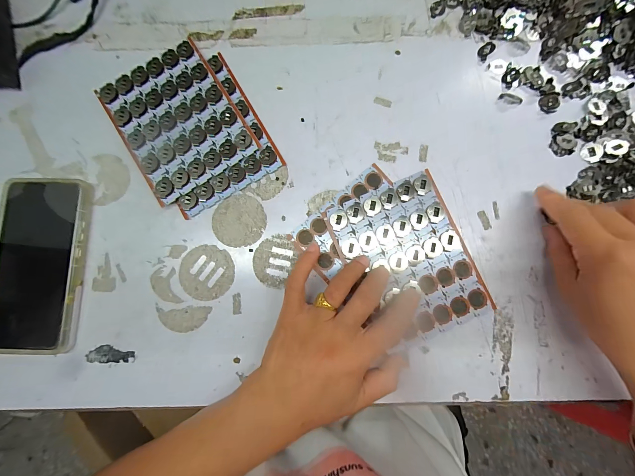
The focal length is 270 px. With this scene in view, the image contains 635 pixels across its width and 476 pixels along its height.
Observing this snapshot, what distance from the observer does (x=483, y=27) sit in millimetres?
296

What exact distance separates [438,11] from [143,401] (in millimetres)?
510

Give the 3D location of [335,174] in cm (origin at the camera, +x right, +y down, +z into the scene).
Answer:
(1.9, -6.6, 27.8)

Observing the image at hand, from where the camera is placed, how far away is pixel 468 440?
97.9 centimetres

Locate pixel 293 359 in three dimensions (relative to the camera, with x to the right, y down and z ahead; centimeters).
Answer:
(-1.9, 9.5, 20.8)

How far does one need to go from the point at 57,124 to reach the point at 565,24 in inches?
21.95

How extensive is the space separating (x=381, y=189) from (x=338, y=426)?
0.801 feet

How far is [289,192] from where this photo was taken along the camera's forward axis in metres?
0.278

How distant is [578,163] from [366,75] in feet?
0.780

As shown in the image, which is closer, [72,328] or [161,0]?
[72,328]

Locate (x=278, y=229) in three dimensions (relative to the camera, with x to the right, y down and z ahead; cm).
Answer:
(-4.0, -0.8, 27.3)

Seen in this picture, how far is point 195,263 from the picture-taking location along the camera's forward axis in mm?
267

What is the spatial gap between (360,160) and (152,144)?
0.706 ft

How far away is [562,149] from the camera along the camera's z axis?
27.8 cm

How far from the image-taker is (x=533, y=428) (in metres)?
0.974

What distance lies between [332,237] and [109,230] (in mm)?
228

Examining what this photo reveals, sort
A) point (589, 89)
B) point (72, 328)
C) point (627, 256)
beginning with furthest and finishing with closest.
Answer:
point (589, 89)
point (72, 328)
point (627, 256)

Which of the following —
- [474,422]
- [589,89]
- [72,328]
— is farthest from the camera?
[474,422]

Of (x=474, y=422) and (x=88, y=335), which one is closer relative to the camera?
(x=88, y=335)

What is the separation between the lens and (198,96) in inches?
11.11

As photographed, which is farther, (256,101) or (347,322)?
(256,101)

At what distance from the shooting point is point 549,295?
0.259 metres

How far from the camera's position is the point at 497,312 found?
26.0 centimetres
